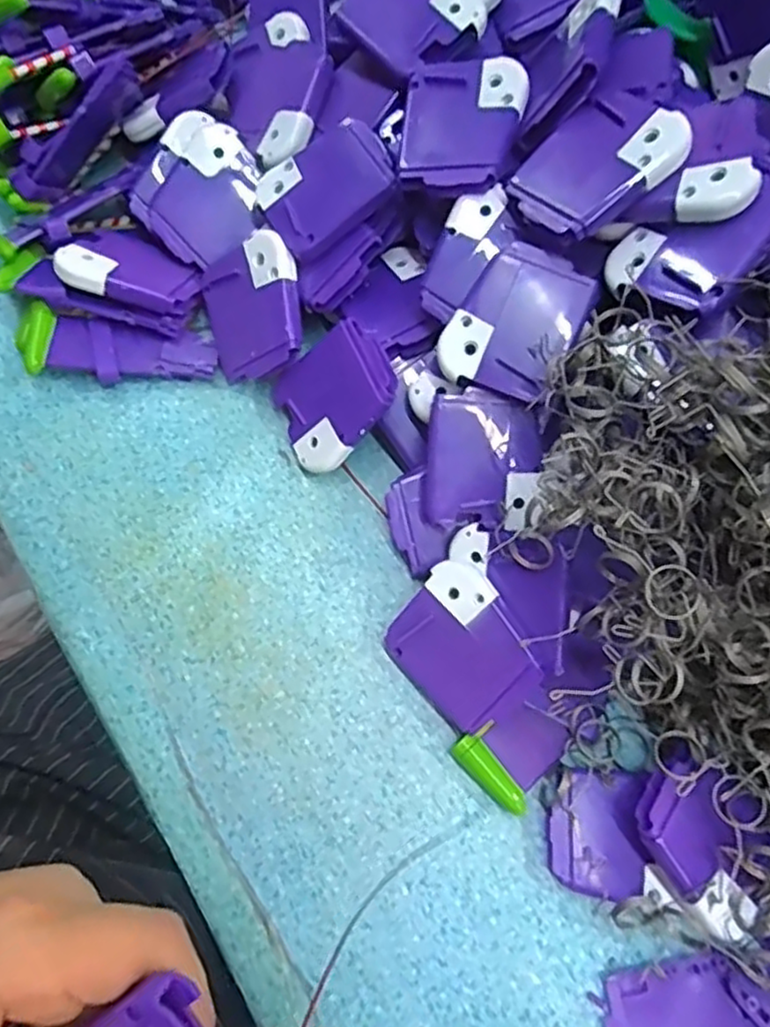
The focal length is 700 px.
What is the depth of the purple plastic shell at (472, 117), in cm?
30.6
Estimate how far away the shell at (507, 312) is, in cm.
29.5
